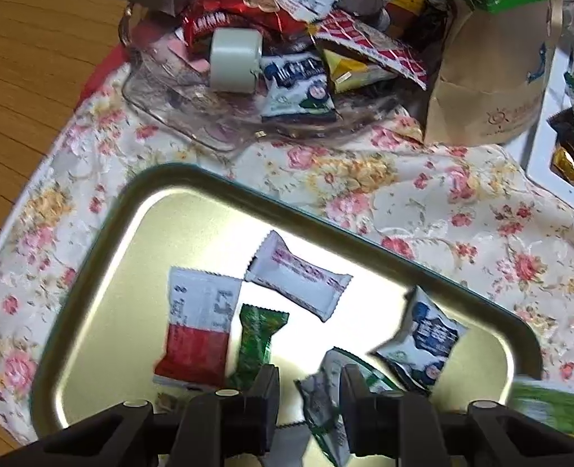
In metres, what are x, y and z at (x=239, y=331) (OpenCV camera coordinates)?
(-0.030, 0.061, 0.259)

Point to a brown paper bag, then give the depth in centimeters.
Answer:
(492, 36), 23.2 centimeters

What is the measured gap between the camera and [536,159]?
30.0cm

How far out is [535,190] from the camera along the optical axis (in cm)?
28.9

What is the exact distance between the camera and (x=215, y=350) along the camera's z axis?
249 mm

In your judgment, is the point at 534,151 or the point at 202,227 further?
the point at 534,151

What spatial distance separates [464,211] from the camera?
28.3cm

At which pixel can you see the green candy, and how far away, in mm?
[255, 346], 251 mm

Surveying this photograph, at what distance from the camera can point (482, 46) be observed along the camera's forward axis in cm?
23.8

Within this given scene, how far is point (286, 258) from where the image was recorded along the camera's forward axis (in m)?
0.262

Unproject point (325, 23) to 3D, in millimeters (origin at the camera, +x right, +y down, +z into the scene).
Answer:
(26, -155, 282)

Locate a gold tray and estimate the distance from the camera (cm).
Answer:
[98, 303], 25.7 cm

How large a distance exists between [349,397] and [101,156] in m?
0.245

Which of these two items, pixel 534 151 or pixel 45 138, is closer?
pixel 534 151

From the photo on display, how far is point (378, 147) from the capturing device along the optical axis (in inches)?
11.62

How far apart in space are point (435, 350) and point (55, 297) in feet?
0.828

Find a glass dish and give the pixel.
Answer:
[193,116]

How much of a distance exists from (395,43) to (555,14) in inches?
5.68

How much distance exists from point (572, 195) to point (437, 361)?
7.47 inches

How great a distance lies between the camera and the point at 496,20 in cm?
22.1

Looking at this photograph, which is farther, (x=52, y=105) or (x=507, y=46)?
(x=52, y=105)
